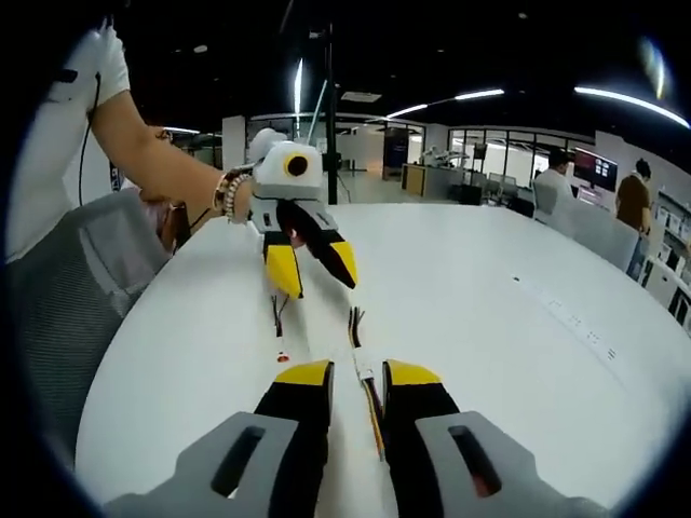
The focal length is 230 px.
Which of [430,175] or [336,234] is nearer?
[336,234]

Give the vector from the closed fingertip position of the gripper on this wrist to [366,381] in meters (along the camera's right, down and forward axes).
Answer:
(0.000, 0.036, 0.031)

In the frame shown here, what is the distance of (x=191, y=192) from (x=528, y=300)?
1.688 feet

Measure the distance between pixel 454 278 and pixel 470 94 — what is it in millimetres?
5074

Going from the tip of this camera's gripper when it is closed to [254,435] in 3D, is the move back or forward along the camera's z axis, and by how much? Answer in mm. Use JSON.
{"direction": "back", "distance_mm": 76}

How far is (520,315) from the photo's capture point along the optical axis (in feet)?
0.738

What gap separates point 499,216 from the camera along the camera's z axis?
2.312 ft

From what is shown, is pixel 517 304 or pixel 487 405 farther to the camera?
pixel 517 304

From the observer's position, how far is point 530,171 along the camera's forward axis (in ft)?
12.995

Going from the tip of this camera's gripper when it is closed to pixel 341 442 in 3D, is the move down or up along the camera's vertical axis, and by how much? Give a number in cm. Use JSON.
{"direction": "down", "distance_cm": 6.3}

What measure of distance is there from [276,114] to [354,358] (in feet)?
21.675

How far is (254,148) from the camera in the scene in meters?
0.232

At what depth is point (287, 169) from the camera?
22.5 cm

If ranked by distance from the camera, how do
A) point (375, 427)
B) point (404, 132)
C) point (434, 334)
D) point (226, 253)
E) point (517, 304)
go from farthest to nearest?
point (404, 132) → point (226, 253) → point (517, 304) → point (434, 334) → point (375, 427)

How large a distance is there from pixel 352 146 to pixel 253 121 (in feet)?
9.309

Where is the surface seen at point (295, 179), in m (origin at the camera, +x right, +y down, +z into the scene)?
(-0.063, -0.091, 0.235)

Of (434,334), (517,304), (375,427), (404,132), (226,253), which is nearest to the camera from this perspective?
(375,427)

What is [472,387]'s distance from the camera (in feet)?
0.486

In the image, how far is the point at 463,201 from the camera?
4357 mm

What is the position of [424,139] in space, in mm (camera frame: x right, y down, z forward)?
(2041, -3453, 5534)

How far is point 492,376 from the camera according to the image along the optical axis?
0.509ft

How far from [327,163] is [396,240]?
1.603ft

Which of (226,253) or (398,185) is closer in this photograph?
(226,253)

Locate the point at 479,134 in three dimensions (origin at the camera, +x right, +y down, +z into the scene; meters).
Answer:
(3.521, -3.537, 4.854)

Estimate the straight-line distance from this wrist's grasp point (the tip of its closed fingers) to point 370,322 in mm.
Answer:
100

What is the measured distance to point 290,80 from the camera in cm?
344.8

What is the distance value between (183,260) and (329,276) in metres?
0.286
